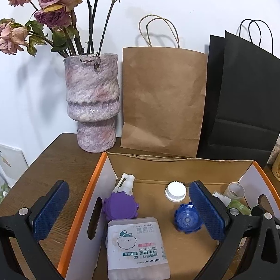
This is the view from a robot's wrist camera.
<question>Distance from the cotton-bud tub @ (136, 247) to the bench @ (55, 159)? Answer in cm.</question>
<answer>29.3 centimeters</answer>
<question>Quick check: how far is the blue cap @ (186, 220) from the point at (212, 217)? Answer in cm.</question>
<answer>14.5 centimeters</answer>
<question>How far is the blue cap @ (186, 220) from where the picture was taken? Answer in cm.</question>
<answer>18.6 centimeters</answer>
<question>Work out whether the bench @ (55, 159) or the cotton-bud tub @ (136, 247) is the more distant one.</question>
<answer>the bench</answer>
<question>What's the depth to the point at (170, 121)? Answer in cm.</question>
<answer>32.7 centimeters</answer>
<question>How far is the point at (150, 152) away from the point at (114, 57)? Answer in cm.</question>
<answer>24.0 centimeters</answer>
